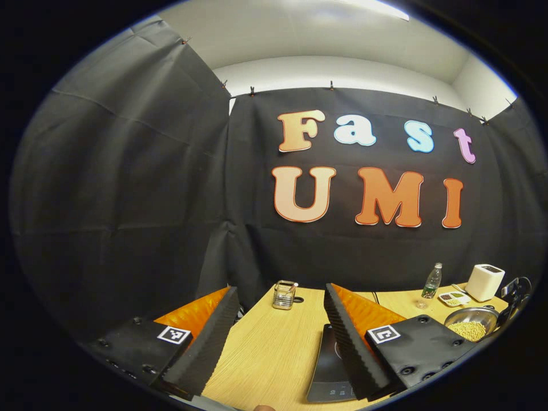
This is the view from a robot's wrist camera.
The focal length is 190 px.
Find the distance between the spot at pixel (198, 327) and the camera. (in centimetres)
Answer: 7.5 cm
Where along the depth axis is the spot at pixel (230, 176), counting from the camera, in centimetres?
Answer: 93.9 cm
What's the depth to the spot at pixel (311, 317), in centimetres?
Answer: 50.8 cm
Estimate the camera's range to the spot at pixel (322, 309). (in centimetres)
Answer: 56.6 cm
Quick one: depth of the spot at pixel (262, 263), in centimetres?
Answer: 99.6 cm
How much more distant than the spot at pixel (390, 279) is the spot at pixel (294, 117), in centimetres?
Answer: 21.4 cm
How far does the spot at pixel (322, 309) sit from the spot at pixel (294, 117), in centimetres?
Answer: 108.8 cm
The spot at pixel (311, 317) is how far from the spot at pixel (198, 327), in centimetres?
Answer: 58.8 cm
